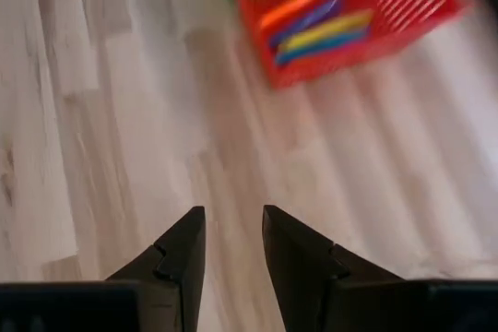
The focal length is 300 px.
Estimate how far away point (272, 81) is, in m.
0.261
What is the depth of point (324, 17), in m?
0.272
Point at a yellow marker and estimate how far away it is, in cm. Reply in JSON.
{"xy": [355, 21], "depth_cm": 26.7}
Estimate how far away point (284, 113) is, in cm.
26.5
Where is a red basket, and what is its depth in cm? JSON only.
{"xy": [404, 17], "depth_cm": 26.0}
